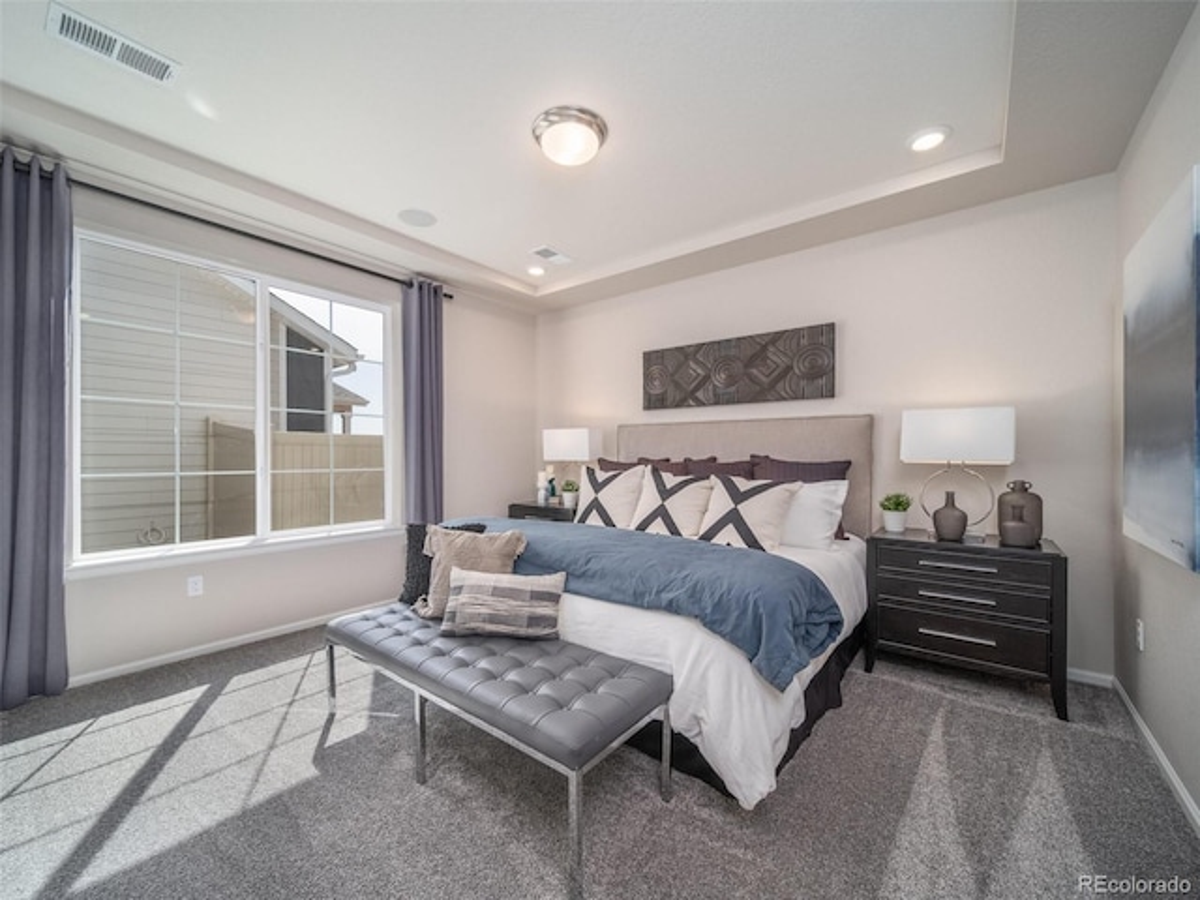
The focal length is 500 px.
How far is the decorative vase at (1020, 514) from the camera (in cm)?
245.7
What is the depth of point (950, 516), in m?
2.578
